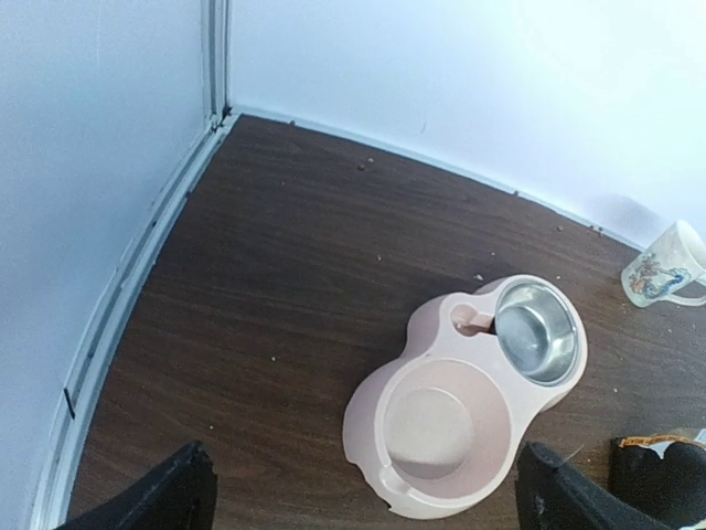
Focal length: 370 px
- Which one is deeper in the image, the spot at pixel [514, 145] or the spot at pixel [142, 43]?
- the spot at pixel [514, 145]
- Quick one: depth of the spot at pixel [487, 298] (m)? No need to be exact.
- 0.36 m
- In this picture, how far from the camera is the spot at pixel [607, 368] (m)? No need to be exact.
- 0.42 m
